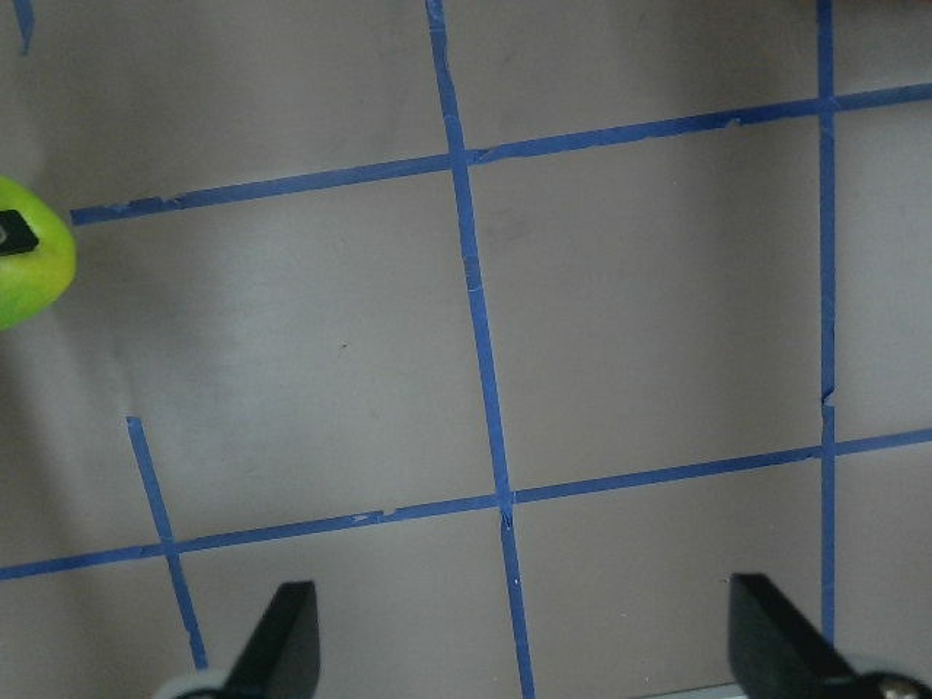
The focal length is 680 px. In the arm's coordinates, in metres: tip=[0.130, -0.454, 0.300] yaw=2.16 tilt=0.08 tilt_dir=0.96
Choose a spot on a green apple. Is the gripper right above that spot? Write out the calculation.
Green apple: at (37, 275)
Where the gripper would land: (474, 351)
Gap right in the image ≈ -0.239 m
Gap up in the image ≈ 0.062 m
Image right, in the arm's axes = (cos(yaw), sin(yaw)) = (cos(2.16), sin(2.16)) = (-0.556, 0.831)
Image up, in the arm's axes = (-sin(yaw), cos(yaw)) = (-0.831, -0.556)
Move = gap right × image right + gap up × image up = -0.239 × (-0.556, 0.831) + 0.062 × (-0.831, -0.556) = (0.081, -0.233) m
Goal = tip + move = (0.130, -0.454) + (0.081, -0.233) = (0.211, -0.687) m
Length of the move = √(0.081² + (-0.233)²) = 0.247 m
Lined up (within 0.02 m)? 0.247 ≥ 0.02, so no
